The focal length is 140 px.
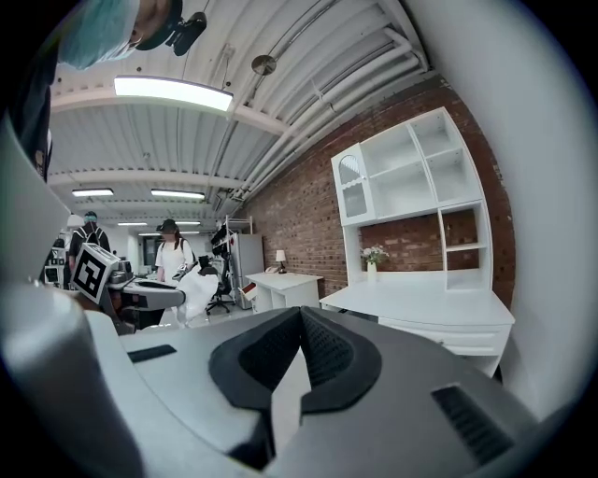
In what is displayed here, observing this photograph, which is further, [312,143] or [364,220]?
[312,143]

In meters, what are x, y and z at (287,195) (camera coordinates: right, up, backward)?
(-0.201, 0.708, -2.343)

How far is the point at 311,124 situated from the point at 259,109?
0.76 metres

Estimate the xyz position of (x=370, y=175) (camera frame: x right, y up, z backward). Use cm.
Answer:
(56.5, 48.5, -99.8)

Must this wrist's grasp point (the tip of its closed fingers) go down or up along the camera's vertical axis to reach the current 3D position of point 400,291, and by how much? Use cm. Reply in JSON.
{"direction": "down", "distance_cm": 32.0}

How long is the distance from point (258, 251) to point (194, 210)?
11.919ft

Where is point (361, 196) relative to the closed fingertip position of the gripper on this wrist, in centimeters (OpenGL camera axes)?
(49.1, 37.0, -92.2)

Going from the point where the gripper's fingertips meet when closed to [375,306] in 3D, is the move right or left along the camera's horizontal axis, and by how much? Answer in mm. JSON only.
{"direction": "right", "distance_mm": 436}

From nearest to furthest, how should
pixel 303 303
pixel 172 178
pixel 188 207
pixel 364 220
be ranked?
1. pixel 364 220
2. pixel 303 303
3. pixel 172 178
4. pixel 188 207

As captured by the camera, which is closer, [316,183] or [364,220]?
[364,220]

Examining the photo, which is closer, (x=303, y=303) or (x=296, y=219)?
(x=303, y=303)

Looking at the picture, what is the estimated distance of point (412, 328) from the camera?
0.47 m

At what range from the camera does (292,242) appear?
2240mm

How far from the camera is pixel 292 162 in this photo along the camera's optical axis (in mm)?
2225

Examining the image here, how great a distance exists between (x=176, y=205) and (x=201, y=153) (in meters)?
3.01

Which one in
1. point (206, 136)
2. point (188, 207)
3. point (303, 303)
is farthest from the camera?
point (188, 207)

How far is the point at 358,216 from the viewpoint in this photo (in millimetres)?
1053

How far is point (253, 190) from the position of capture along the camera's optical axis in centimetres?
299.3

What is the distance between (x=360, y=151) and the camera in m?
1.00

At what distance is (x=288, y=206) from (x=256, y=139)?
127.3 cm

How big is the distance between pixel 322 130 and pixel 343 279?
1864mm

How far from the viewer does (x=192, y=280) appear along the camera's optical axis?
22.1 cm

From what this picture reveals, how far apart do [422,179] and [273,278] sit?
2.02m

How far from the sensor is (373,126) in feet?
3.85

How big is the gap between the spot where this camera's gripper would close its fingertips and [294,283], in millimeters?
1540

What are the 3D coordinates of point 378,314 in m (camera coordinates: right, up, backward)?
(0.406, -0.394, -0.611)

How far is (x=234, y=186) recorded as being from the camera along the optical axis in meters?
3.19
